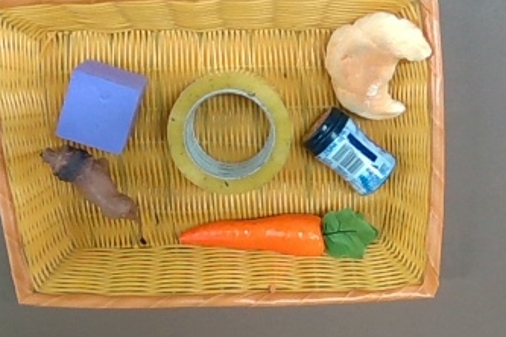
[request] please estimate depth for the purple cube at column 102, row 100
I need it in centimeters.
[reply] 50.3 centimeters
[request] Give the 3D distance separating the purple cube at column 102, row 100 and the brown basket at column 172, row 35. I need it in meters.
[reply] 0.096 meters
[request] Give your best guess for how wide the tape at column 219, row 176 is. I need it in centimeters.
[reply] 10.9 centimeters
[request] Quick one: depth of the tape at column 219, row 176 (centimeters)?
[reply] 53.3 centimeters
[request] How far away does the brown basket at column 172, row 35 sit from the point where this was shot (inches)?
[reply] 21.6 inches
